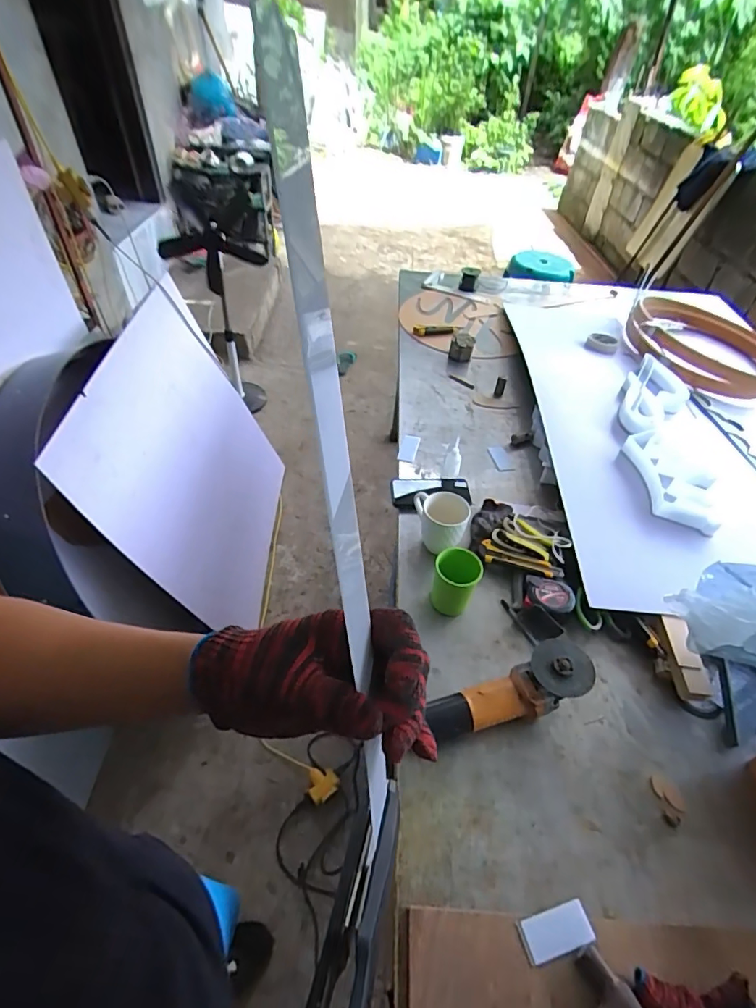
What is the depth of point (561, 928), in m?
0.551
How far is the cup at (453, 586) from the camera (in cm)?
83.9
